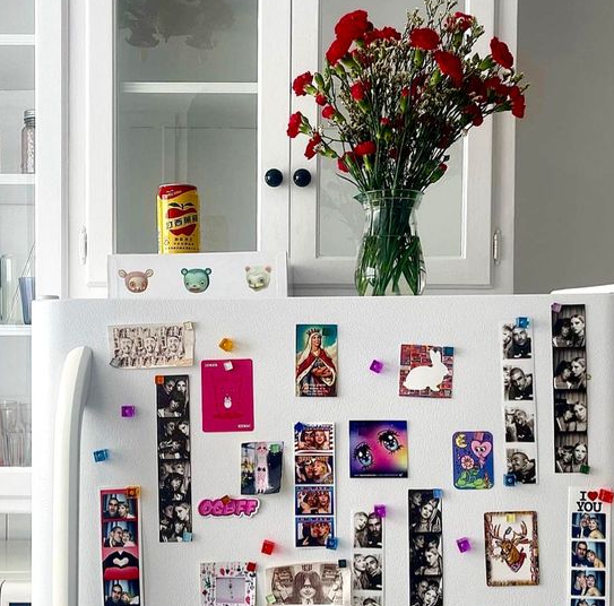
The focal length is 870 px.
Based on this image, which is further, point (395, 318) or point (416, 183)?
point (416, 183)

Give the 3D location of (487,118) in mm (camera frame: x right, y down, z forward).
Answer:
(305, -311, 1480)

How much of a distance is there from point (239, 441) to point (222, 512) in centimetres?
9

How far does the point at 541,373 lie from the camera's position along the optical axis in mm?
1058

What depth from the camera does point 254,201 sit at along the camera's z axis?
1.52 metres

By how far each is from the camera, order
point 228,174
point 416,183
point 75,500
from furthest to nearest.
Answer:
point 228,174 → point 416,183 → point 75,500

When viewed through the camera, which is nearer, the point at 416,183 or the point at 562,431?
the point at 562,431

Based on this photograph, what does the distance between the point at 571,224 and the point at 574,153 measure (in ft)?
0.49

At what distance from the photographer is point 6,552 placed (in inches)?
64.9

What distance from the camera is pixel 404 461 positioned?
105cm

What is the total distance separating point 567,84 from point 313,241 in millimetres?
751

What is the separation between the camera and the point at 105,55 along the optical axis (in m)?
1.49

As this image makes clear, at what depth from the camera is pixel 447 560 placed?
1.05 meters

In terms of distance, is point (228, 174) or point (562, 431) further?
point (228, 174)

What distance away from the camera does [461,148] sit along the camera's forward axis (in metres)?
1.49

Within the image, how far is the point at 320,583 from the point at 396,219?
52 centimetres

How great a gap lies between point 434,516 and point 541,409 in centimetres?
18

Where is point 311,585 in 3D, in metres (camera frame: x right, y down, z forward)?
(0.01, 0.34, 1.04)

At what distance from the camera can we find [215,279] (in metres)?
1.27

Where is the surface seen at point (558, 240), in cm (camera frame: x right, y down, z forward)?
(53, -13, 185)

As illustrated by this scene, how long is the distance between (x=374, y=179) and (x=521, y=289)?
2.19 feet

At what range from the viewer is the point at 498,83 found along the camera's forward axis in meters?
1.25

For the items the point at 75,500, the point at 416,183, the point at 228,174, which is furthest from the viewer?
the point at 228,174
